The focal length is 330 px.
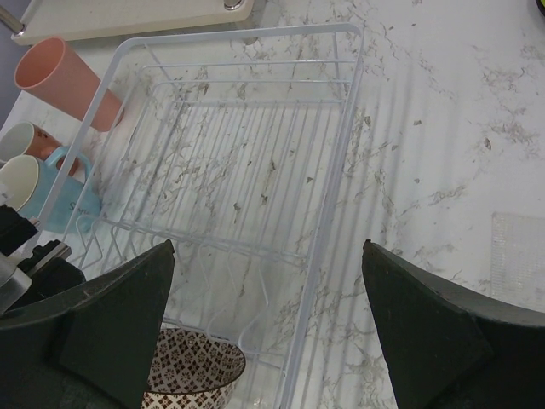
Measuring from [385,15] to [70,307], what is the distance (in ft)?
1.650

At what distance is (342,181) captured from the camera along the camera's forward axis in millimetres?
382

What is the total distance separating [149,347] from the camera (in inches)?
4.70

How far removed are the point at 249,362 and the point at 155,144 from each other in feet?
1.091

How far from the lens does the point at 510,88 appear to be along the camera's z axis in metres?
0.357

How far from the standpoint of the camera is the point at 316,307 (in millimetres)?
343

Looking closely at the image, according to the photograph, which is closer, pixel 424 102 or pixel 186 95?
pixel 424 102

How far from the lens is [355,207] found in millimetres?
366

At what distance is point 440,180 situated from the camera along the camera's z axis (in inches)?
13.66

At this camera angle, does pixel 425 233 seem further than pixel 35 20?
No

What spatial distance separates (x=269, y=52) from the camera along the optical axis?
19.22 inches

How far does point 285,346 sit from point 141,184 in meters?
0.300

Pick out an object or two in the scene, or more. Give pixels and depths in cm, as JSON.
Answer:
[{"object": "dish rack", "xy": [256, 170], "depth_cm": 42.3}]

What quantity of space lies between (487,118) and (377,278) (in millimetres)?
321

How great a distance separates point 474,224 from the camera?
32.2 cm

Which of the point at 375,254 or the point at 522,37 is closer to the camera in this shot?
the point at 375,254

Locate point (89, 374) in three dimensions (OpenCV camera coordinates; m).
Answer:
(-0.045, 0.042, 0.081)

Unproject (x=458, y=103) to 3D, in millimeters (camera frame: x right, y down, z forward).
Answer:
(210, -114, 370)
